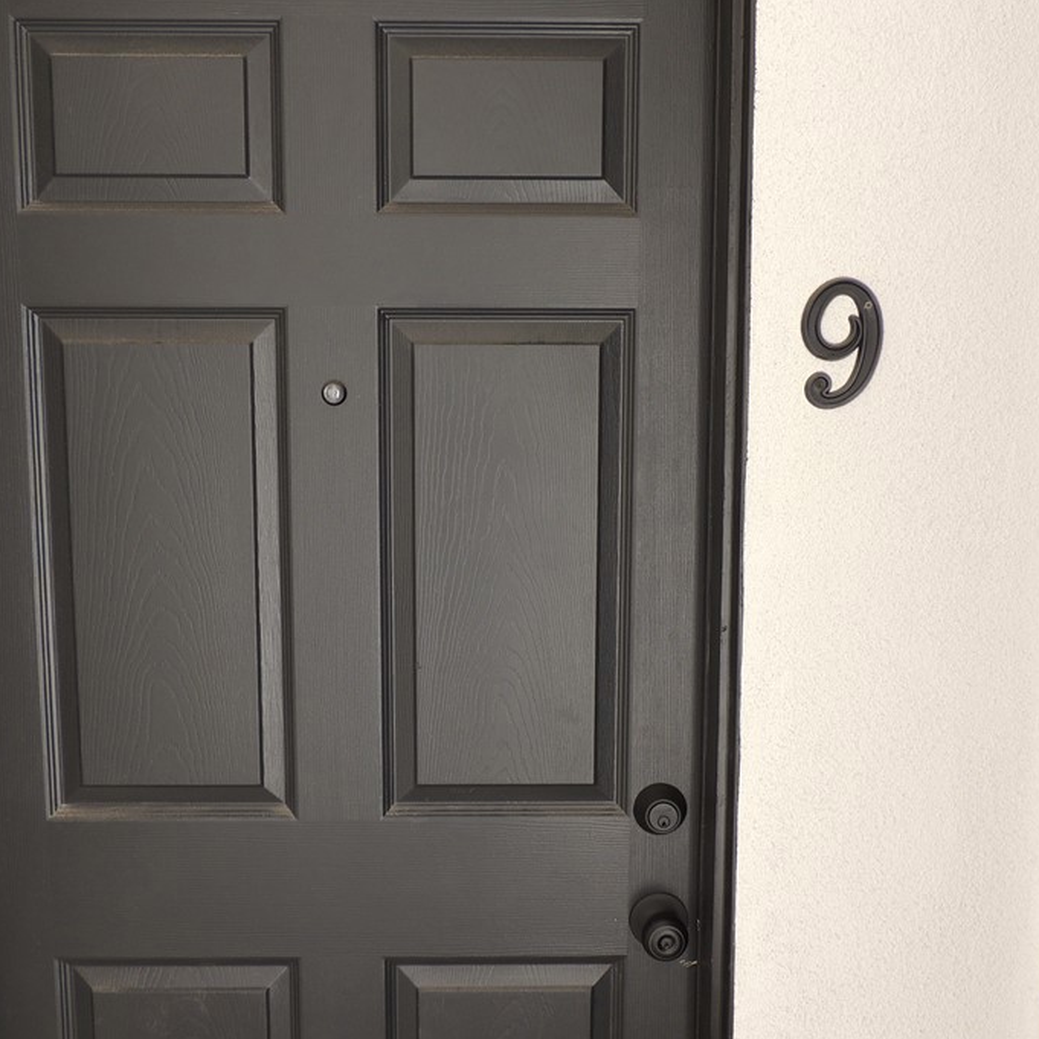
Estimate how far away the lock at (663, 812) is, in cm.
128.6
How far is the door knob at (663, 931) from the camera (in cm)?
128.4
